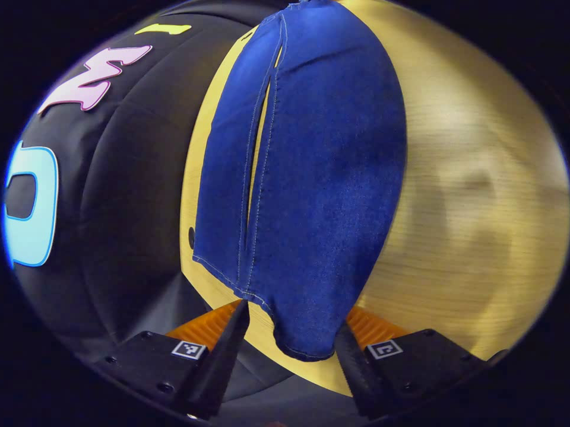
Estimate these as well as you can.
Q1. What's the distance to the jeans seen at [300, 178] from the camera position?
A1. 0.155 m.

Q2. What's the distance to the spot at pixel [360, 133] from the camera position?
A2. 0.116 m.

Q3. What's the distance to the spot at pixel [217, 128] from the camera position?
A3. 0.299 m.

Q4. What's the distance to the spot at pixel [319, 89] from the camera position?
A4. 0.140 m.

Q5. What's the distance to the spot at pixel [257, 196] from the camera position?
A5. 0.191 m.

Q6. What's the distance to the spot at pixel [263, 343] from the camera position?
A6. 0.196 m.

